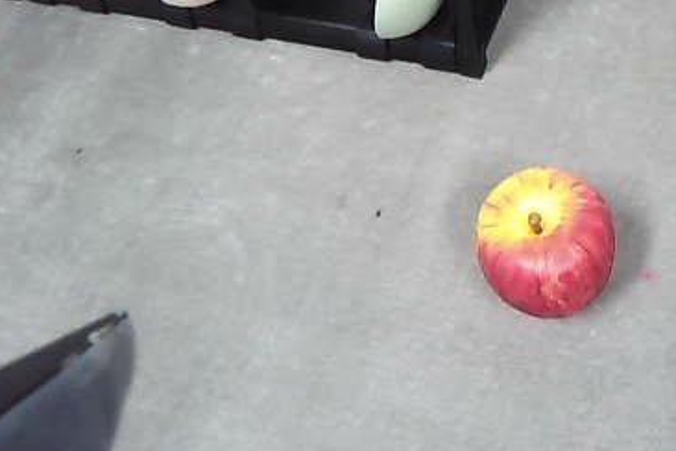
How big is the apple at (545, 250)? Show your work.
True span ≈ 7.4 cm
Edges: (545, 167), (545, 316)
Span in the image = 316 - 167 = 149 px
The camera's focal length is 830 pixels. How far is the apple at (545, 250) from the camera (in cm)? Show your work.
Depth = focal length * true span / span in the image = 830 * 7.4 / 149 = 41.2 cm
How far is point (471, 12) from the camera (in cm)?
50.6
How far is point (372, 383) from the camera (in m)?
0.433
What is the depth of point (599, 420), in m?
0.406
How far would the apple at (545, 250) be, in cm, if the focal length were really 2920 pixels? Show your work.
Depth = focal length * true span / span in the image = 2920 * 7.4 / 149 = 145.0 cm
